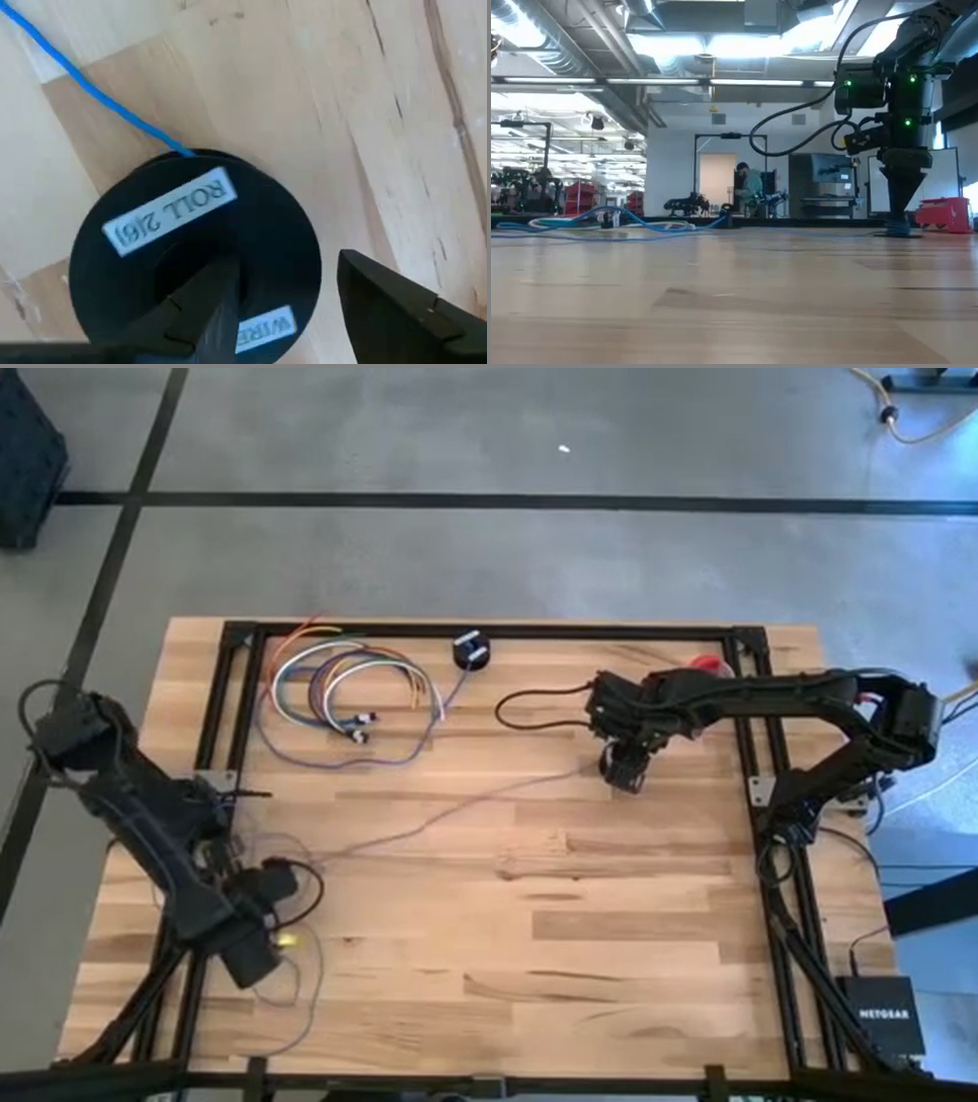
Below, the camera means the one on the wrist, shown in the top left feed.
With the gripper as reference, the black spool at pixel [188, 262] sits to the left.
